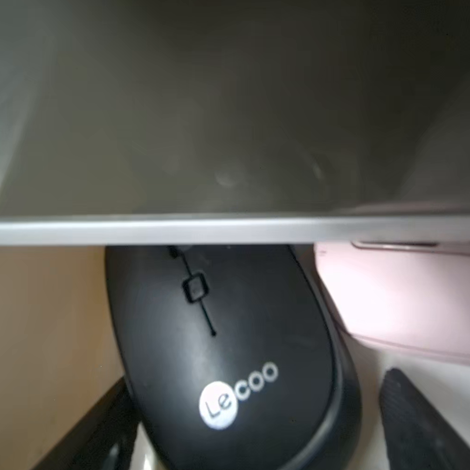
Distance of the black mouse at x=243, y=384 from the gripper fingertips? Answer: 8mm
